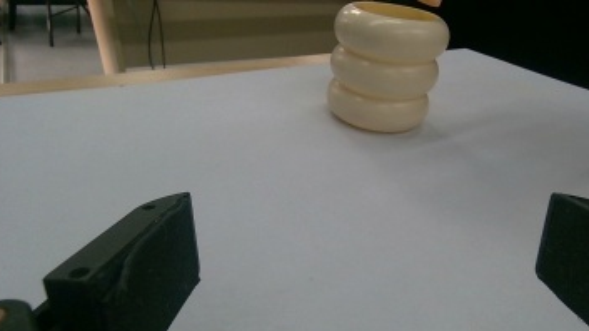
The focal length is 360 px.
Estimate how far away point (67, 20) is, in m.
3.062
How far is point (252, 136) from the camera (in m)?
0.314
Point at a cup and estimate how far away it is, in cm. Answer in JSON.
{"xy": [389, 67], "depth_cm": 31.1}
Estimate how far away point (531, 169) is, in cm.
32.4
